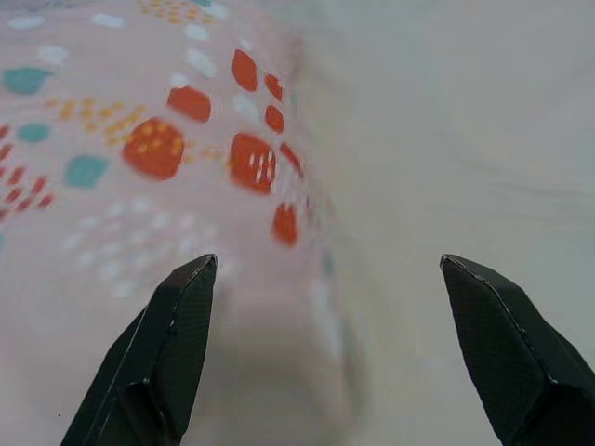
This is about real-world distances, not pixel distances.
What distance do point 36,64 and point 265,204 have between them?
12.2cm

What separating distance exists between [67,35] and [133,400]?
193mm

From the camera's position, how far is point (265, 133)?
22.2 cm

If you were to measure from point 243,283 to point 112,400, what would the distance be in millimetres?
91

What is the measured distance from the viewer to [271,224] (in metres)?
0.181

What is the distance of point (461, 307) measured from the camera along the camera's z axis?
10.2 centimetres

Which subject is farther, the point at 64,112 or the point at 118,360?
the point at 64,112

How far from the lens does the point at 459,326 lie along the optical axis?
103 mm

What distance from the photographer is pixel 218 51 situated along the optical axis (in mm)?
237

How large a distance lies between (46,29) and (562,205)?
15.07 inches

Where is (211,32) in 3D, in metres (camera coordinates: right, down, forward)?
(-0.057, -0.120, 0.241)

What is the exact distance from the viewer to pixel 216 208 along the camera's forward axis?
0.159 m

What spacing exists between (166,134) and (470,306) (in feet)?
0.464

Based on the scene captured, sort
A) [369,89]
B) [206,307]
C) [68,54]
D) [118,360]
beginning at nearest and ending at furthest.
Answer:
[118,360] → [206,307] → [68,54] → [369,89]

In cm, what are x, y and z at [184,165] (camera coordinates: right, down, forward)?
(-5.0, -2.3, 16.2)

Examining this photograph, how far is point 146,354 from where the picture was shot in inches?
2.82

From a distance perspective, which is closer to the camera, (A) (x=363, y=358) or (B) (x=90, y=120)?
(B) (x=90, y=120)

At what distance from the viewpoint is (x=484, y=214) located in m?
0.326

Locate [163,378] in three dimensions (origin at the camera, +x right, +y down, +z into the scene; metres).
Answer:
(-0.026, 0.031, 0.072)

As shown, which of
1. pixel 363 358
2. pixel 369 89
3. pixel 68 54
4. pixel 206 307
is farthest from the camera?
pixel 369 89

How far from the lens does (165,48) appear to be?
0.208 m

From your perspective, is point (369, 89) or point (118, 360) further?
point (369, 89)
